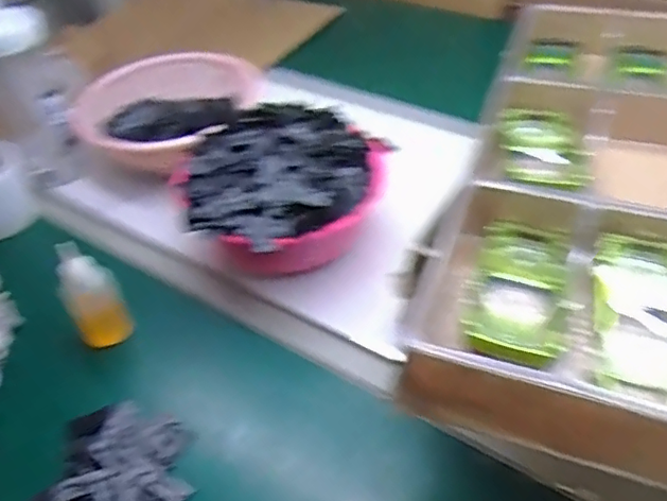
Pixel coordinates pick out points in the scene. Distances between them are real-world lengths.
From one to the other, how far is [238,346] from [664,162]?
1.202ft

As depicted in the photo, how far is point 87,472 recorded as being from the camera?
1.518ft

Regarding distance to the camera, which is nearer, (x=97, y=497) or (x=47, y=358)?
(x=97, y=497)

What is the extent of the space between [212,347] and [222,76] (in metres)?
0.401

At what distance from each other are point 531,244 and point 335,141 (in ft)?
0.741

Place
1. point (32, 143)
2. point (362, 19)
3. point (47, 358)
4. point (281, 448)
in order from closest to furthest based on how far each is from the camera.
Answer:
point (281, 448) → point (47, 358) → point (32, 143) → point (362, 19)

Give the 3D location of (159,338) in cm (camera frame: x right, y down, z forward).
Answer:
(-15.6, 7.8, 56.1)

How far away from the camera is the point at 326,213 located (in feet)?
1.731

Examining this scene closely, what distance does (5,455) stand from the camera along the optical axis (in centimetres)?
51.4

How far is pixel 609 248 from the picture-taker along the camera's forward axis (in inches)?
15.67

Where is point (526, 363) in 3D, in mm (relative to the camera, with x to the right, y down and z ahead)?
(100, 59, 326)

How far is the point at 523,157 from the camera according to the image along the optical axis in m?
0.498

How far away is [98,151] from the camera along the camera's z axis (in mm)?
688

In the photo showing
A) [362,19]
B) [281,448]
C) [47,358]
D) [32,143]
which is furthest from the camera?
[362,19]

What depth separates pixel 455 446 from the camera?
1.535ft

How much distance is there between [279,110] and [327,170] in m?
0.139

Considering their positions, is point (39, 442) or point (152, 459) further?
point (39, 442)

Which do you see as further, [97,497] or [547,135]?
[547,135]

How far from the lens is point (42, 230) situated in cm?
65.8

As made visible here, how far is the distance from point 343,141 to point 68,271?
0.266 meters

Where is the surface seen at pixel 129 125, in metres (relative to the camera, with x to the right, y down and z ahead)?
(-0.235, -0.144, 0.725)

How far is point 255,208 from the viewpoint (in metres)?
0.531

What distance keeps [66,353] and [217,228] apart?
18.7 centimetres
